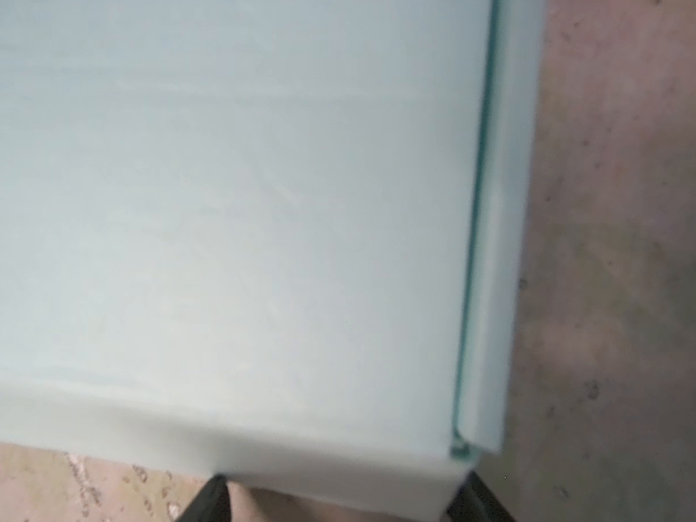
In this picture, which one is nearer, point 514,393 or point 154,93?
point 154,93

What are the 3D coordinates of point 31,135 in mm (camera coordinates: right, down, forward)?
(-56, -21, 68)

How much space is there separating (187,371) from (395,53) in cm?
5.8

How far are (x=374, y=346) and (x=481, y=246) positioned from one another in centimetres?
2.1

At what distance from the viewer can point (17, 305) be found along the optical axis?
6.6cm

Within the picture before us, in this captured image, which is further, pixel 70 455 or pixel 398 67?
pixel 70 455

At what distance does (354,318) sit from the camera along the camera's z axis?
0.060 meters

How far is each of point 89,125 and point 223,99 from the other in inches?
0.97

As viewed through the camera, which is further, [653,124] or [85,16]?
[653,124]

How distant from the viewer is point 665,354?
9.4cm

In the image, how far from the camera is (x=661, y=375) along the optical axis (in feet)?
0.307

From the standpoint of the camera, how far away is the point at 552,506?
9.5 centimetres

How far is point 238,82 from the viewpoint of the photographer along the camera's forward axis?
0.211 ft

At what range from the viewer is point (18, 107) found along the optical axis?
0.224 feet

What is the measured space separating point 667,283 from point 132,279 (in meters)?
0.116

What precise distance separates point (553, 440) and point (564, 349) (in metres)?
0.021

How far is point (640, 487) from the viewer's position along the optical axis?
9.3 cm

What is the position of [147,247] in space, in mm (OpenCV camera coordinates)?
(-34, -2, 64)

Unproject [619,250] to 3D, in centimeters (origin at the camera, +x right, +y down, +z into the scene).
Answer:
(6.5, -0.2, 9.6)

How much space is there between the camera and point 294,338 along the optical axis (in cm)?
6.1
